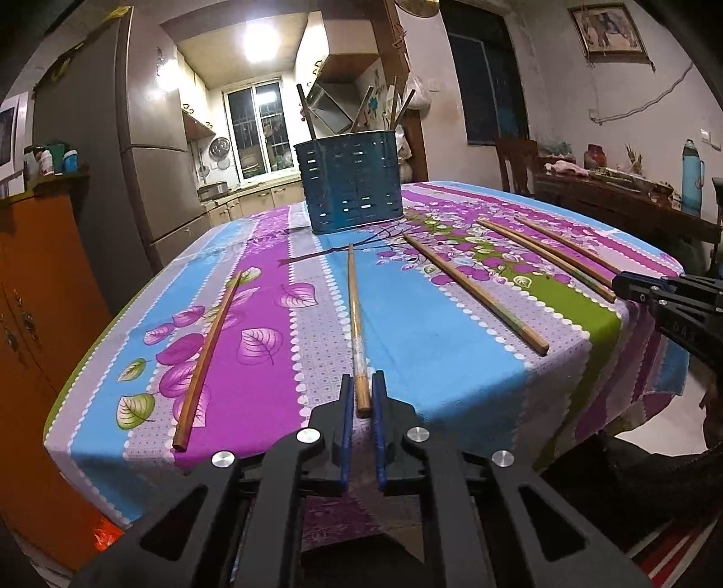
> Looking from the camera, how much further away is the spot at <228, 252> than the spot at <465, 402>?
Close to 30 cm.
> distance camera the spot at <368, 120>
Its depth is about 200 cm.
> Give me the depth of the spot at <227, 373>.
Approximately 16 cm.
